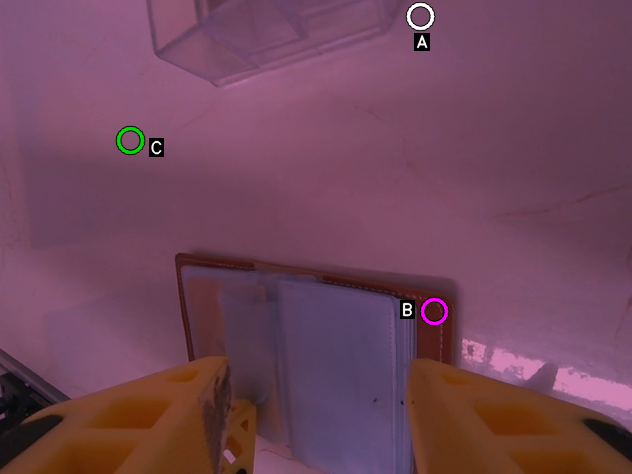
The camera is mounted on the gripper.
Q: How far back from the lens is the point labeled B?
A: 14.8 centimetres.
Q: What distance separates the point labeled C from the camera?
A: 24.2 centimetres.
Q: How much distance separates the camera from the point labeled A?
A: 13.5 centimetres.
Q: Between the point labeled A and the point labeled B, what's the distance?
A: 10.7 centimetres.
